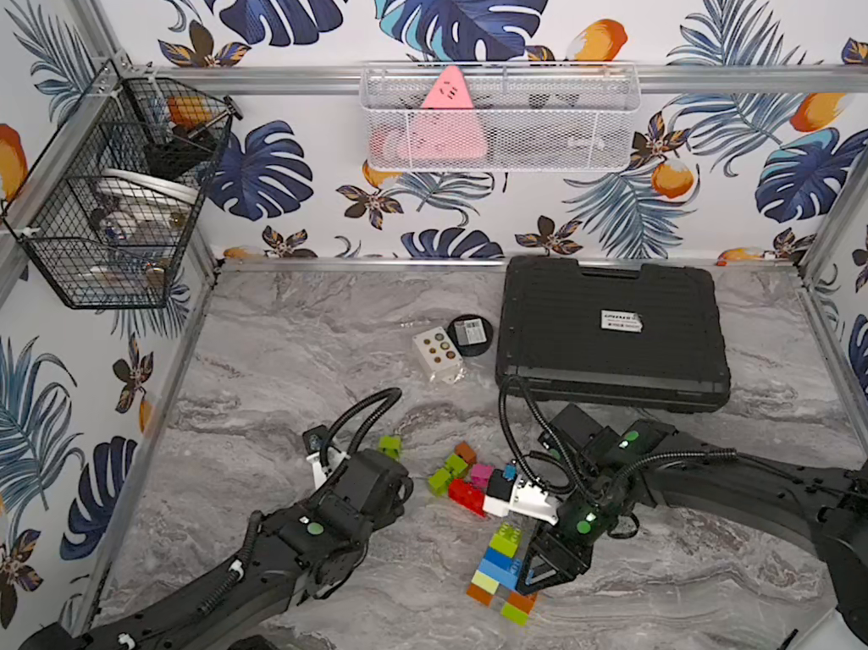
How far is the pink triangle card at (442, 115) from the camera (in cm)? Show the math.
Actual size: about 12.0 cm
Opposite edges: (442, 72), (442, 158)
Size in pixels = 158 - 72 = 86 px
Focal length: about 630 px
Depth = focal length * actual size / size in pixels = 630 * 12.0 / 86 = 87.9 cm
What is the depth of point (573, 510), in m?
0.728
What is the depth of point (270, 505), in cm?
93.2
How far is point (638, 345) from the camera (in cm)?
103.9
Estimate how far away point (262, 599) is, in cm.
54.6
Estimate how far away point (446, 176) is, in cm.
113.6
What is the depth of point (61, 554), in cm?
84.4
